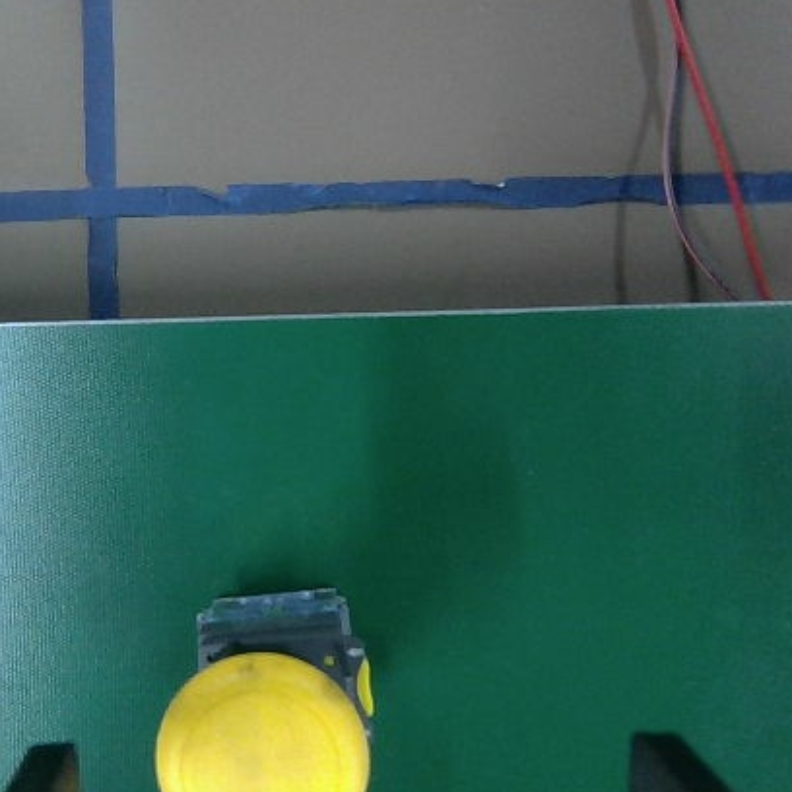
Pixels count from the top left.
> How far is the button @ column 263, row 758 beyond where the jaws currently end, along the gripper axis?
roughly 0.010 m
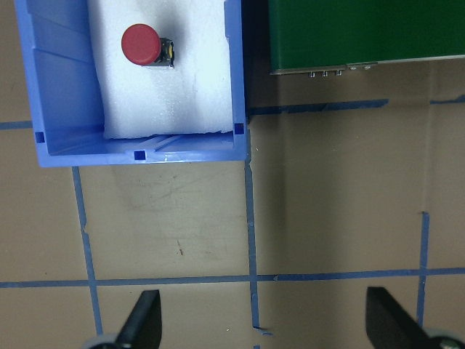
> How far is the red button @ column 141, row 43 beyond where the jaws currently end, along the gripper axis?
roughly 0.184 m
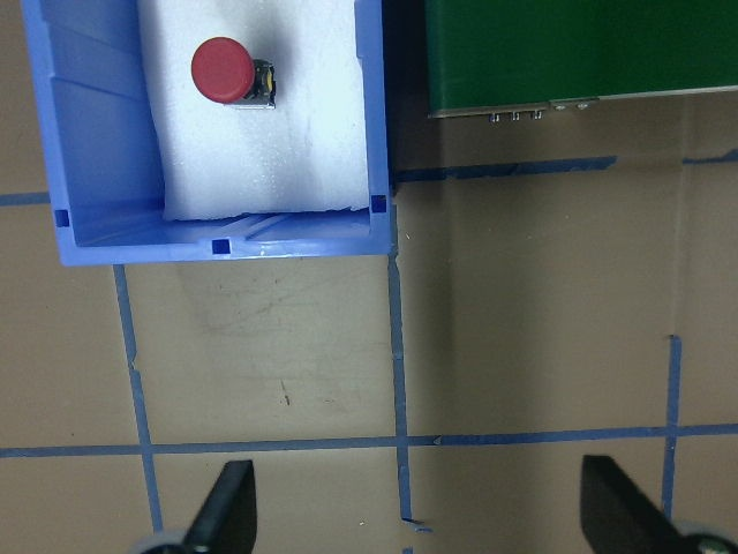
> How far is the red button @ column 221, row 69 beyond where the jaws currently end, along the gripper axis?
roughly 0.183 m
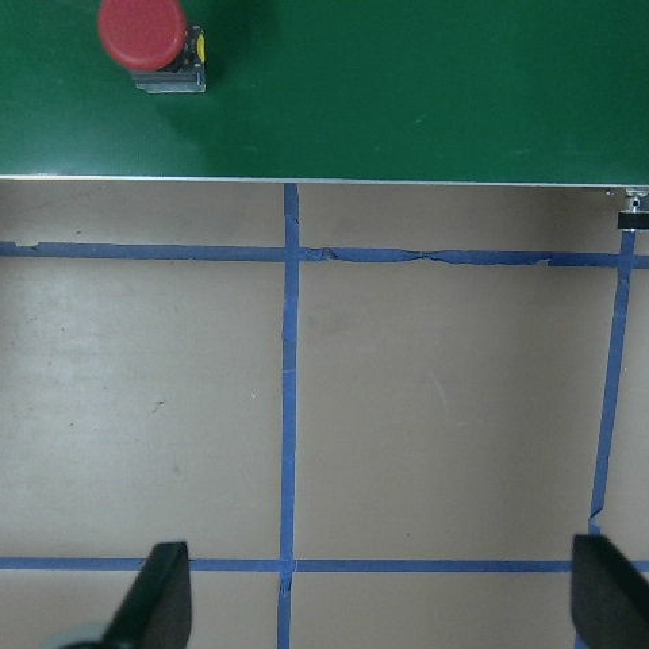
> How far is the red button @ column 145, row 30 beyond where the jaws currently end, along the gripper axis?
roughly 0.153 m
